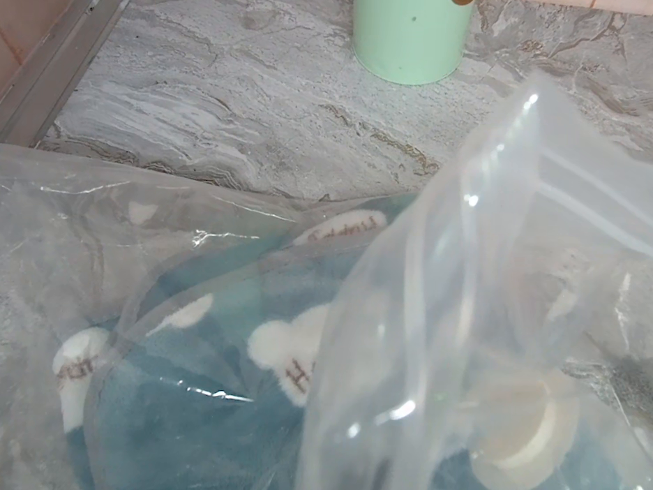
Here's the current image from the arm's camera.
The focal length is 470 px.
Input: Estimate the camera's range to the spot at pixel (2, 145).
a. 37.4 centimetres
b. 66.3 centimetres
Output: a
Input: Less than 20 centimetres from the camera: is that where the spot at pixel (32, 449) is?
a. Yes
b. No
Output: b
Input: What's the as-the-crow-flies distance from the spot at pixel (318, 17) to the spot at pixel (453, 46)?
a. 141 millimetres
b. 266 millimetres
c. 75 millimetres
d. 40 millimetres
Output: a
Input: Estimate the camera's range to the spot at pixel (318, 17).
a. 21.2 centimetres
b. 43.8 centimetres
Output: b
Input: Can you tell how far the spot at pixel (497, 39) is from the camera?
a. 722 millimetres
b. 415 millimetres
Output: b
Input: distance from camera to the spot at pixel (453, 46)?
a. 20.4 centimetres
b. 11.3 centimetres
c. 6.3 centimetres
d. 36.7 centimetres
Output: d
